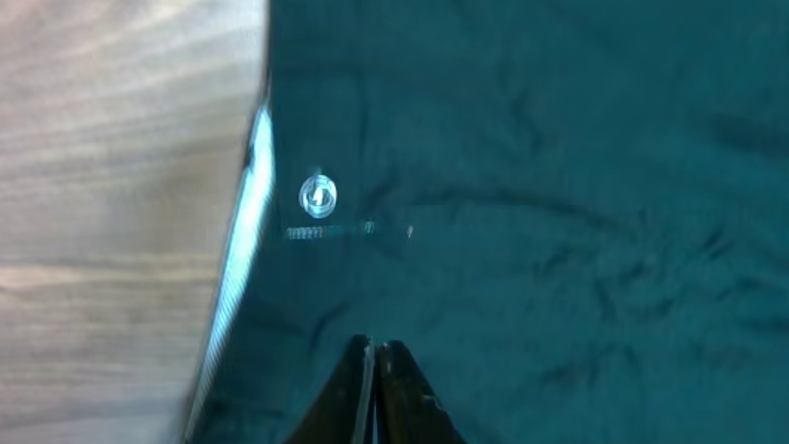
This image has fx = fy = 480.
fingertips to the black cloth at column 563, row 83, forward component along the gripper's pointing direction only, in cm? -> 19.0 cm.
fingertips to the silver button, forward component along the gripper's pointing direction only, in cm? -> 14.5 cm.
What's the left-right separation from the fingertips to the silver button, in cm? -> Left 3.0 cm.
Say the move that gets the fingers lined up with the black cloth. Measure in cm. -> Right 10.0 cm / up 0.8 cm.
